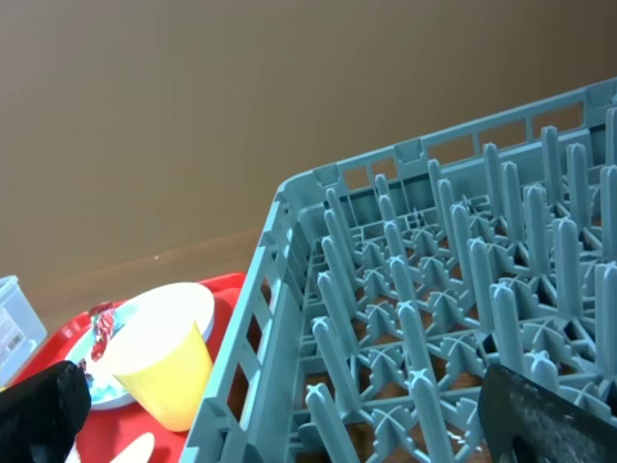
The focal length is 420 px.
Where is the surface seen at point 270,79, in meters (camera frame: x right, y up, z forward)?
(-0.052, 0.208, 0.566)

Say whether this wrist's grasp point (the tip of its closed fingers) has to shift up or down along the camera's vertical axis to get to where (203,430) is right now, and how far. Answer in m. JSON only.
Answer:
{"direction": "down", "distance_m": 0.067}

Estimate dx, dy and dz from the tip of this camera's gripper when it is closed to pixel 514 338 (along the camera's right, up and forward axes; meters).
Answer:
(0.125, -0.027, 0.153)

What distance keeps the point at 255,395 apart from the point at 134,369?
0.311 ft

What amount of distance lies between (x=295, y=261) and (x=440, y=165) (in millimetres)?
190

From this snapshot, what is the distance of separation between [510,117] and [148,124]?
0.480 metres

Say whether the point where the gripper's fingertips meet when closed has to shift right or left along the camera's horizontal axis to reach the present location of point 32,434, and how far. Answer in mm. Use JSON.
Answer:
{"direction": "left", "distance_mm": 44}

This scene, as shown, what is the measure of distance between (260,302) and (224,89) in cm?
37.1

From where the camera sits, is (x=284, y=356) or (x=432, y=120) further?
(x=432, y=120)

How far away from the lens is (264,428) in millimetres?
256

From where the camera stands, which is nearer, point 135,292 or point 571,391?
point 571,391

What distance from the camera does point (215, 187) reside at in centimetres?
64.5

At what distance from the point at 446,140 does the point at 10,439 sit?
0.453m

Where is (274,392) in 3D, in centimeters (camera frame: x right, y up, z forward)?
(-2.4, -11.1, 28.6)

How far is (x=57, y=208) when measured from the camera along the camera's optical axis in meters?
0.691

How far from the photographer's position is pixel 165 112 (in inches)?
23.61

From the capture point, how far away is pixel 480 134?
48.3 cm

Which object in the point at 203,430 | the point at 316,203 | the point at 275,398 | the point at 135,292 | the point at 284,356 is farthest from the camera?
the point at 135,292

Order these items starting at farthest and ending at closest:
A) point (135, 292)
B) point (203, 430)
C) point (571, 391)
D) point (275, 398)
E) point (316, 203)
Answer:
1. point (135, 292)
2. point (316, 203)
3. point (275, 398)
4. point (571, 391)
5. point (203, 430)

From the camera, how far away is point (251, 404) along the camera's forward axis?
254 millimetres

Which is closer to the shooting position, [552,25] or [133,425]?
[133,425]

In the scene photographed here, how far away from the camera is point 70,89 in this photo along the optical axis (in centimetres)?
59.7

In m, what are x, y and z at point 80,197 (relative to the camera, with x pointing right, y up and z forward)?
(-0.385, 0.058, 0.677)

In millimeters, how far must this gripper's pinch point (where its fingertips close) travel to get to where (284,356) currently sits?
240

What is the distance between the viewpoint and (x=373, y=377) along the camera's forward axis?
0.982 ft

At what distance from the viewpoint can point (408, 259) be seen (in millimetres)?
429

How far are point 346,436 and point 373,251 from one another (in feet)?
0.695
